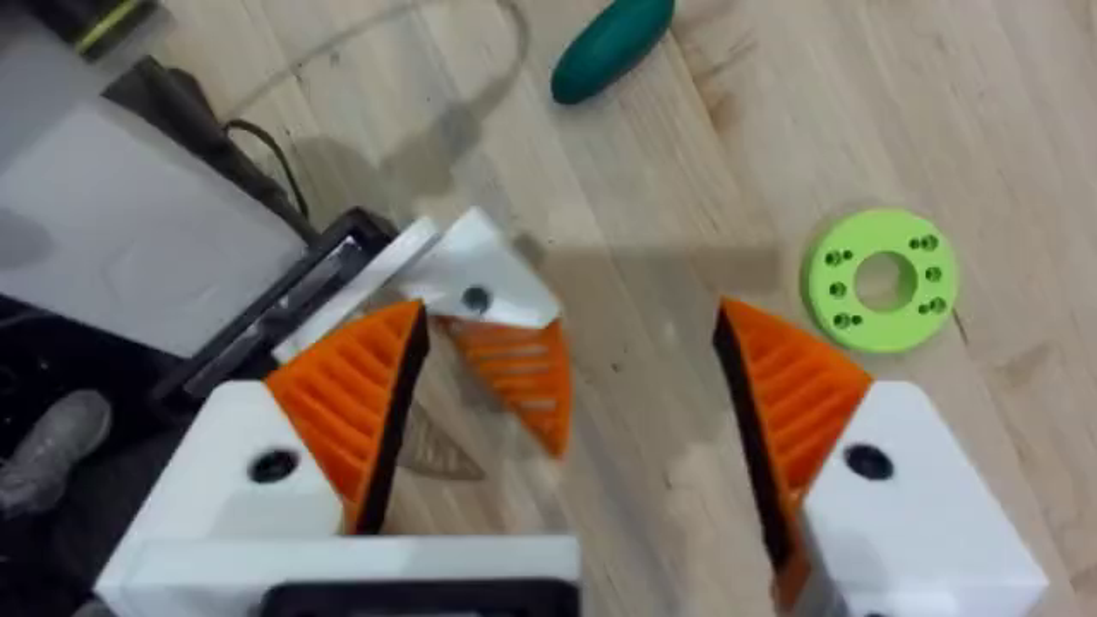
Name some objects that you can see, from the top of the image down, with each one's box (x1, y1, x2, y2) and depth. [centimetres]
1. dark green oval object: [550, 0, 674, 105], 36.7 cm
2. lime green plastic ring: [802, 209, 958, 353], 38.4 cm
3. gray shoe: [0, 391, 111, 518], 121.7 cm

